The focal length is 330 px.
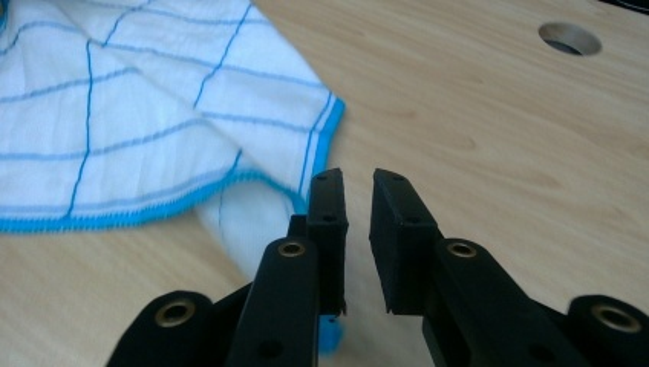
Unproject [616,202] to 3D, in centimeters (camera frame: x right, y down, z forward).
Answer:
(16.3, 1.1, 18.4)

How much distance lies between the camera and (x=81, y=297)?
0.472ft

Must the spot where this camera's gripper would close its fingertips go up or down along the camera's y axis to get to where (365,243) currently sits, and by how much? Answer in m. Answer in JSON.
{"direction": "down", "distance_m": 0.023}

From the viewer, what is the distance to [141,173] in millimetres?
178

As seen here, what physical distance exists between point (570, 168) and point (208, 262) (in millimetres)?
210

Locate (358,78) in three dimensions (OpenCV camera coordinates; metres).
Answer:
(0.025, -0.074, 0.235)

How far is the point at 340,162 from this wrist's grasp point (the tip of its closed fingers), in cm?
8.2

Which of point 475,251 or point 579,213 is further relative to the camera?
point 579,213

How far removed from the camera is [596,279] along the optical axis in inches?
6.24

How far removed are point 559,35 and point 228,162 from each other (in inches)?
12.20

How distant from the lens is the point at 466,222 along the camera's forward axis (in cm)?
17.4

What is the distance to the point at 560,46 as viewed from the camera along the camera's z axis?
289 mm

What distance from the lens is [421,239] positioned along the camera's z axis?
3.03 inches

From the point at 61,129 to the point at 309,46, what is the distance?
17.2 cm

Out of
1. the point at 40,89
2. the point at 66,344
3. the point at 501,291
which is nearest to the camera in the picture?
the point at 501,291

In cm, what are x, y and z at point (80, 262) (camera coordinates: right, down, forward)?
(-11.3, 3.7, 15.3)

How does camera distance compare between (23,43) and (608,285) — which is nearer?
(608,285)

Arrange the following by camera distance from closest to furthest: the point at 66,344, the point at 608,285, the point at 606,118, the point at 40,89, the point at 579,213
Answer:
the point at 66,344, the point at 608,285, the point at 579,213, the point at 40,89, the point at 606,118

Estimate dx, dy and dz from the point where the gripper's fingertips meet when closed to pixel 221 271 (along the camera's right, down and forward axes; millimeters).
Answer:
(-56, 34, 41)

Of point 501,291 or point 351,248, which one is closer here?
point 501,291

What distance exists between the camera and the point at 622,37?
0.920 feet

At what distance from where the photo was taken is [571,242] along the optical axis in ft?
0.56

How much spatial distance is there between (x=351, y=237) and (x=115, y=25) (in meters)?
0.25

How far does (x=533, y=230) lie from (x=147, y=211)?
19.8 centimetres

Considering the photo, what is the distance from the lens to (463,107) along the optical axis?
0.733 feet

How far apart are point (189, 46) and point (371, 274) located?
211 mm

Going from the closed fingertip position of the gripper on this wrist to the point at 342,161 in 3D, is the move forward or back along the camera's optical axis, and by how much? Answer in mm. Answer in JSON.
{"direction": "forward", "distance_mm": 80}
